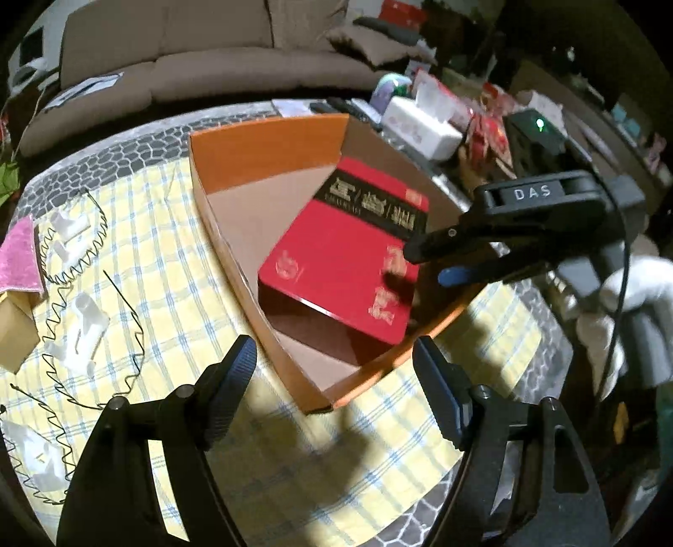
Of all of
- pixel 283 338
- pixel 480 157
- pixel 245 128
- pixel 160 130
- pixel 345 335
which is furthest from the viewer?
pixel 480 157

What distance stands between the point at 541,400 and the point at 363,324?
34.2 centimetres

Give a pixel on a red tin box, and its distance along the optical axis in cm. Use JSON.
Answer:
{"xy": [340, 261], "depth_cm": 21.5}

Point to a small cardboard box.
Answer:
[13,332]

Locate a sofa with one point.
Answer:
[210, 63]

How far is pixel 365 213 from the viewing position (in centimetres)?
25.6

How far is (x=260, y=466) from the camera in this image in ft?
0.55

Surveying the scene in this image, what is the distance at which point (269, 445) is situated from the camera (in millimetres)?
179

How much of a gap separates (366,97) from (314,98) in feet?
1.09

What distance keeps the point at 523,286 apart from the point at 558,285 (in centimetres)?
12.0

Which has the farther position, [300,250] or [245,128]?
[245,128]

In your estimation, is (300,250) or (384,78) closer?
(300,250)

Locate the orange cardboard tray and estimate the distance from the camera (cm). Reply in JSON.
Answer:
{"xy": [261, 147], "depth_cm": 30.8}

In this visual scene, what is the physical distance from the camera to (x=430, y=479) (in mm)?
185

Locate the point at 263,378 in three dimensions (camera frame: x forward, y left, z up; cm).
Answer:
(21.0, 6.2, -9.2)

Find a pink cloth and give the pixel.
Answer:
(18, 256)

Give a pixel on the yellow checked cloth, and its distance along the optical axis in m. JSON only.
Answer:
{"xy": [160, 261], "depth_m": 0.240}

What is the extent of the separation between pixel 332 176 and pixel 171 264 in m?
0.20

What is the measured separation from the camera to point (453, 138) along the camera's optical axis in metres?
0.48

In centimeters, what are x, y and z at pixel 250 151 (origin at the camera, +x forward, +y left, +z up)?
(30.3, 10.8, 15.9)

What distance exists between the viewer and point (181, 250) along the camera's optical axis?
255 millimetres

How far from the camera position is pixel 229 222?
0.968ft

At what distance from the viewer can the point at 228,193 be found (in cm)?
32.2
